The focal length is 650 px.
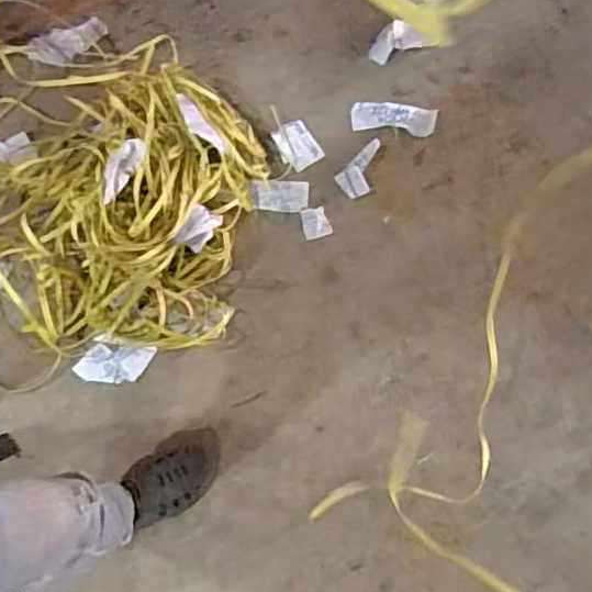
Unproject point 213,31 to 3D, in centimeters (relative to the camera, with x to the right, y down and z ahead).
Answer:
(-20.4, -66.1, 159.7)

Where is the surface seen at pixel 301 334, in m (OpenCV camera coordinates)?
(0.013, 0.079, 1.395)

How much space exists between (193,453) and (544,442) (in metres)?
0.704

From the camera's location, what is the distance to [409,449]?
130.2cm

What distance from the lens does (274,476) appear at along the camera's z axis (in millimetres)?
1320

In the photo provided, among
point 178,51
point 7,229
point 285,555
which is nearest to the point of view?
point 285,555

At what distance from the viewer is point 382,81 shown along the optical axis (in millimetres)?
1515

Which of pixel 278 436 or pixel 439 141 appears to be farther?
pixel 439 141

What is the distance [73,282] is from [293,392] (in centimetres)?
51.1

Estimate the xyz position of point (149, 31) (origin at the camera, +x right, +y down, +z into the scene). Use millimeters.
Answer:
(-357, -650, 1575)

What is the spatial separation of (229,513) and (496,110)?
3.479 feet

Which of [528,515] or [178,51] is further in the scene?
[178,51]

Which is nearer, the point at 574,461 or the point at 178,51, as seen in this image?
the point at 574,461

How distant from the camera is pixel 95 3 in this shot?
1.609 meters

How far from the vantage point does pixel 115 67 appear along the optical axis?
156.7 centimetres

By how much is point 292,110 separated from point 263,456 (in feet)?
2.584

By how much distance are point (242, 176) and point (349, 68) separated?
1.277ft

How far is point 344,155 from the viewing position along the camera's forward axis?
1471mm

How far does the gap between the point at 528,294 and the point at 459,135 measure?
1.325ft

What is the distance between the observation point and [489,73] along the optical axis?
1.509m

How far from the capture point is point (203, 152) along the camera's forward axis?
1.414 metres

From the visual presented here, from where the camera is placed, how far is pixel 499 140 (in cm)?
148.0

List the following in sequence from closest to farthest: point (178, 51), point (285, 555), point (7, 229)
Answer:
1. point (285, 555)
2. point (7, 229)
3. point (178, 51)
